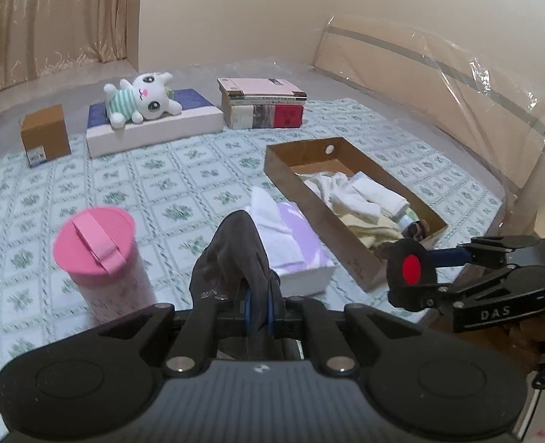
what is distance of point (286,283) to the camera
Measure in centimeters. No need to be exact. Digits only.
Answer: 32
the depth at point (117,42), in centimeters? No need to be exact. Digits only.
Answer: 142
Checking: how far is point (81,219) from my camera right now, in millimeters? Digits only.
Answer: 222
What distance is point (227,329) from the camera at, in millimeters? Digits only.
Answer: 92
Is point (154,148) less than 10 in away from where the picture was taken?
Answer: no
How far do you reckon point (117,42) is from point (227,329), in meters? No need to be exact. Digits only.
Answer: 2.17
